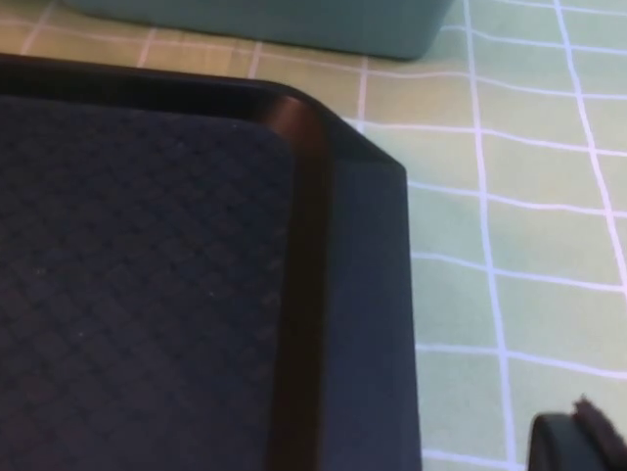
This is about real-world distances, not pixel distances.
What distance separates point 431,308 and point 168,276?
8.5 centimetres

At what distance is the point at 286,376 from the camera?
0.852ft

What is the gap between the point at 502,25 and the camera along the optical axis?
0.415 m

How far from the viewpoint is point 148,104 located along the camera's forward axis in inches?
13.60

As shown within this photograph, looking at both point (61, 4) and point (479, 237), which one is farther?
point (61, 4)

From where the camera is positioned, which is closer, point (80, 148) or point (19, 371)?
point (19, 371)

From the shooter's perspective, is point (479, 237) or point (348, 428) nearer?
point (348, 428)

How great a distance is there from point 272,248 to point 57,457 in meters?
0.097

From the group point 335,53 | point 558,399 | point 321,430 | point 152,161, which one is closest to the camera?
point 321,430

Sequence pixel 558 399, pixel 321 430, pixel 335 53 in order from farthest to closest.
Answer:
pixel 335 53
pixel 558 399
pixel 321 430

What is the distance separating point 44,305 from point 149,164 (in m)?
0.072

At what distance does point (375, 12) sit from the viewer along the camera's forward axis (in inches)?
14.55

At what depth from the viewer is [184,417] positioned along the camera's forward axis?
24.7 centimetres

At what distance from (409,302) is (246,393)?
5.3 cm

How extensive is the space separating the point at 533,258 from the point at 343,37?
0.136 meters

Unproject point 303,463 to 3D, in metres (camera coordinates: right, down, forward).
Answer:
(-0.002, 0.057, 0.223)

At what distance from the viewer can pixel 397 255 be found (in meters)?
0.263

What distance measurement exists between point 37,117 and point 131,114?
0.112 feet

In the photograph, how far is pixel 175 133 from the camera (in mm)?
336

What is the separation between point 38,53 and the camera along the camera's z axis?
14.70 inches

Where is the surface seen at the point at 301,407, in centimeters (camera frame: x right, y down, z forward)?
(-0.3, 4.7, 24.0)

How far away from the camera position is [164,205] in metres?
0.307

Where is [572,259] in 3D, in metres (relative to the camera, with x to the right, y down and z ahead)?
(0.091, 0.008, 0.308)
